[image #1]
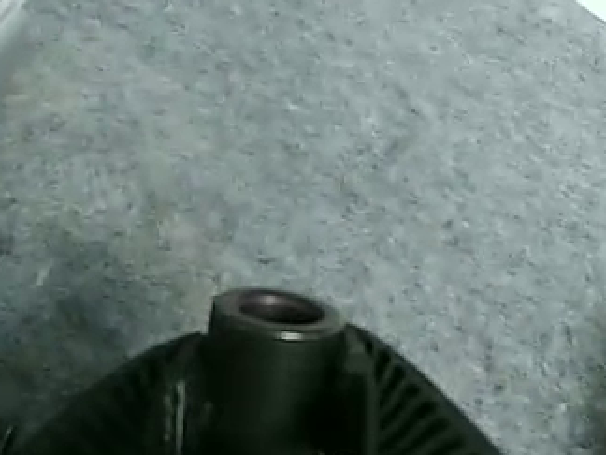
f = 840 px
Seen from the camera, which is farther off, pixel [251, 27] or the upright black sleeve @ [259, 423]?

Pixel [251, 27].

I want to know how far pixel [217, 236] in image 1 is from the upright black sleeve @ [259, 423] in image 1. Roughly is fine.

Roughly 5 inches.

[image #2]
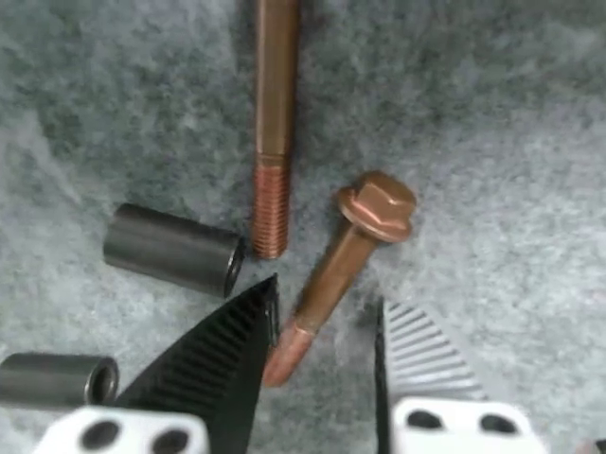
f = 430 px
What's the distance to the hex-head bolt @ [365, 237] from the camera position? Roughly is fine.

Roughly 4 inches.

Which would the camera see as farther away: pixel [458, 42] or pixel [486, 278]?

Pixel [486, 278].

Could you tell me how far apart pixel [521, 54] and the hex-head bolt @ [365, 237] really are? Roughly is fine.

Roughly 2 inches.

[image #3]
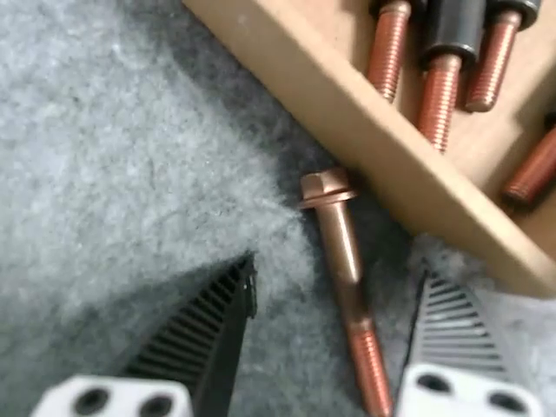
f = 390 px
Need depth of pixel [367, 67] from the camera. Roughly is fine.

Roughly 5 inches.

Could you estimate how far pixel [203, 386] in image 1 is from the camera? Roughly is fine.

Roughly 5 inches.

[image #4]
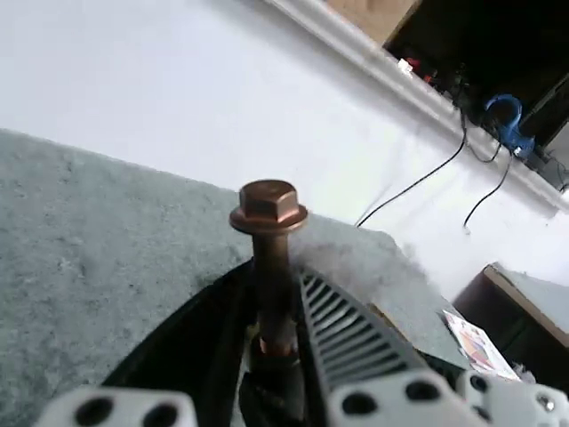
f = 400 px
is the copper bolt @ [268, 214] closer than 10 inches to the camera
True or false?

True.

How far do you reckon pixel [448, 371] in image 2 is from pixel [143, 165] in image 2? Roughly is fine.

Roughly 4 inches.

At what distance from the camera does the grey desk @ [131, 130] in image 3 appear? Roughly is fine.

Roughly 4 inches.

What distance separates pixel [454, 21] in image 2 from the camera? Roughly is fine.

Roughly 4 inches.

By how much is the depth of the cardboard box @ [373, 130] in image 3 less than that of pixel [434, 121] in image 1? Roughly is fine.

9 inches.

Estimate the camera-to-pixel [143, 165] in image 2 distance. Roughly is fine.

Roughly 5 inches.

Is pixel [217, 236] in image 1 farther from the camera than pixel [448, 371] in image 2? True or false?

True.

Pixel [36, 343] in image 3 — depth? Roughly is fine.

Roughly 4 inches.

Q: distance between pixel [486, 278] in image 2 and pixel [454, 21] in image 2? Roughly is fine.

Roughly 3 inches.

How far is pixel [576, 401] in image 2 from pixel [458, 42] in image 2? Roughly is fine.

Roughly 4 inches.

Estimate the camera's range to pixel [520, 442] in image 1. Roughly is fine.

Roughly 9 inches.

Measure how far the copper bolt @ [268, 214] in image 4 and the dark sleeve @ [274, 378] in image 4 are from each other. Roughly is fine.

Roughly 2 inches.

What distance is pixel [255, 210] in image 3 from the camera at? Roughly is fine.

Roughly 4 inches.

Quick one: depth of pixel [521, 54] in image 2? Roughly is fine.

Roughly 4 inches.

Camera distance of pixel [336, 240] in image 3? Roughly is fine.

Roughly 4 inches.

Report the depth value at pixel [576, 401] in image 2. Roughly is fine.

Roughly 5 inches.

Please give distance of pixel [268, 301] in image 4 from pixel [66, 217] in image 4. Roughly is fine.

Roughly 11 inches.

